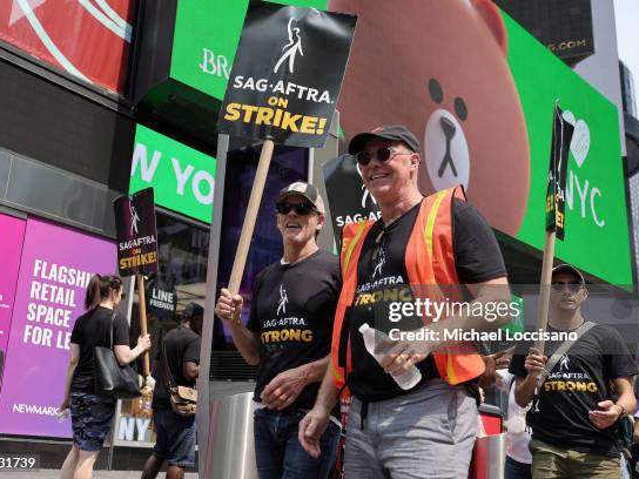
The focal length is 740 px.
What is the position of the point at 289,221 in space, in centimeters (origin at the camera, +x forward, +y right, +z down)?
(381, -15, -9)

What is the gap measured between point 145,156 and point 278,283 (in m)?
9.42

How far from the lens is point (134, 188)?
12.2 m

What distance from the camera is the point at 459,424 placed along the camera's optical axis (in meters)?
2.50

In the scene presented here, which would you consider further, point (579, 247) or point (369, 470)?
point (579, 247)

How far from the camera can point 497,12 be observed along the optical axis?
85.7ft

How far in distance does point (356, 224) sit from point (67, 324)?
28.3 ft

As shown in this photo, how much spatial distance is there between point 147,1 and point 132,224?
647cm

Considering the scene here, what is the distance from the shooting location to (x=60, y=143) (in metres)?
11.5

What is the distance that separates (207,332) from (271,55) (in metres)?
1.83

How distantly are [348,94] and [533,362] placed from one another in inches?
583

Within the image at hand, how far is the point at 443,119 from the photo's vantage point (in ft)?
72.5

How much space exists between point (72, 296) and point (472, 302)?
949cm

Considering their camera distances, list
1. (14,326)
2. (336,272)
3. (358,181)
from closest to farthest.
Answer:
(336,272), (358,181), (14,326)

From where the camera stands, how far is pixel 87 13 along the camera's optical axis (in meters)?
12.0

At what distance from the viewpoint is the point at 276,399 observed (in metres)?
3.44

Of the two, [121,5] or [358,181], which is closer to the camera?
[358,181]

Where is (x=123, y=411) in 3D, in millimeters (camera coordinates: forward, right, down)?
(11447, -3027, 2663)

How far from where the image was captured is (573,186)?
28.8m

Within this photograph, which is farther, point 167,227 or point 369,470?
point 167,227

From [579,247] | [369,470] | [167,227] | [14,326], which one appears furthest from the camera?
[579,247]

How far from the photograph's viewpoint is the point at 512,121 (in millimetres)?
25743

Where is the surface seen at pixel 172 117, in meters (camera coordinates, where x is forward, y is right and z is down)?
(13.24, -2.64, -2.17)
